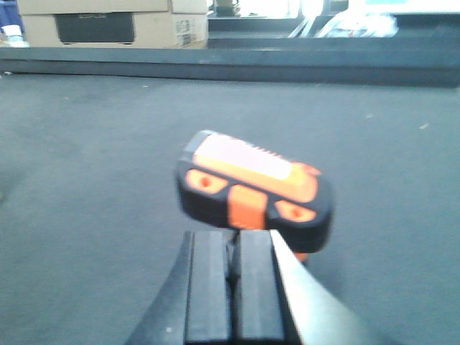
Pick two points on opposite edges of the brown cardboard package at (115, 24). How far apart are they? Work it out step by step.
Physical size ≈ 52.0 cm
Opposite edges: (24, 24), (206, 24)
Apparent size = 206 − 24 = 182 px
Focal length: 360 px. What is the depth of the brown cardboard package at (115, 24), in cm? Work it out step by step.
Distance from the camera = focal length × physical size ÷ apparent size = 360 × 52.0 ÷ 182 = 102.9 cm
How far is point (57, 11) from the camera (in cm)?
97.2
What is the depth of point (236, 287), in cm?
9.4
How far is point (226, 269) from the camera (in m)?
0.099
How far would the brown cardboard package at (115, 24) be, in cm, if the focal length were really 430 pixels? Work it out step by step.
Distance from the camera = focal length × physical size ÷ apparent size = 430 × 52.0 ÷ 182 = 122.9 cm
